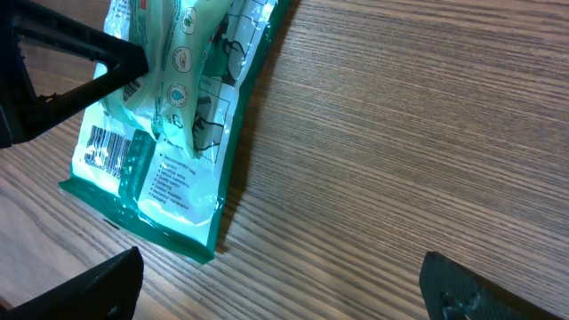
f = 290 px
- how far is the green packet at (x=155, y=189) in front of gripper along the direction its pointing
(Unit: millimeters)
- 103 millimeters
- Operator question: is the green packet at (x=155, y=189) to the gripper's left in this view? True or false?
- true
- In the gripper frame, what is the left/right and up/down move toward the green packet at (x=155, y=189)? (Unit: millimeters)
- left: 90 millimeters, then down: 32 millimeters
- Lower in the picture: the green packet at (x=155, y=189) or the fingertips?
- the fingertips
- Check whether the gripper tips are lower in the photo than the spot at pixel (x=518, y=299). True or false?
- false
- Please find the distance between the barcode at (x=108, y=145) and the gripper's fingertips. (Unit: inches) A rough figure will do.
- 7 inches
